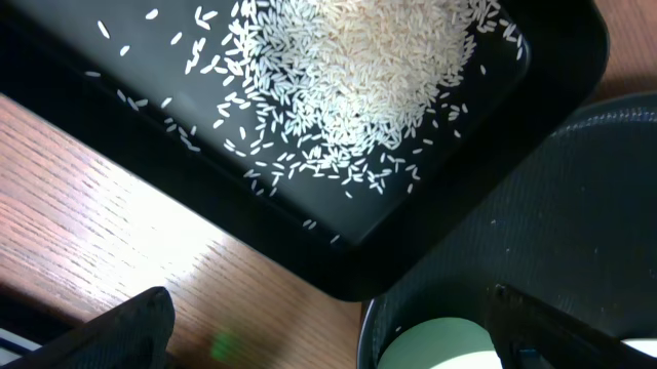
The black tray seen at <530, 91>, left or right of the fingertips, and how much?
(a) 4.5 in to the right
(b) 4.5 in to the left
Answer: (a)
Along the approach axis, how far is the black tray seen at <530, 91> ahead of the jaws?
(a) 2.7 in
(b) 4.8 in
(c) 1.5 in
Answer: (b)
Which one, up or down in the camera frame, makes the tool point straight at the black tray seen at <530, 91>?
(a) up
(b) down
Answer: (a)
